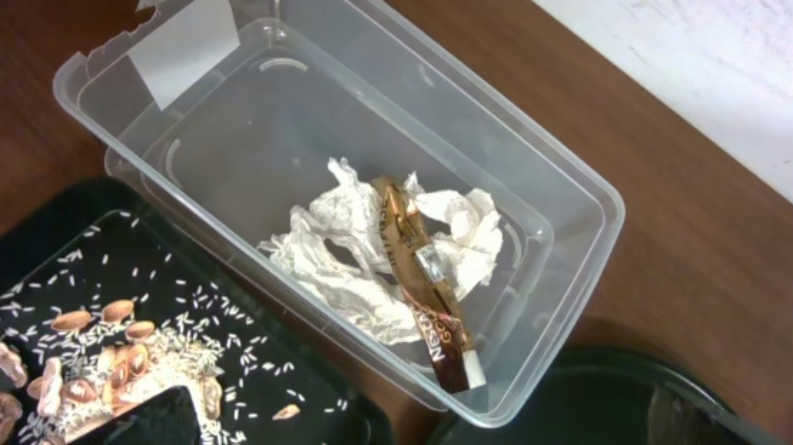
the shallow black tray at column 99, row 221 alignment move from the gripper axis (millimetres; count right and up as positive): -232, -56
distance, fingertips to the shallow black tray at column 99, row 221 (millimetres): 332
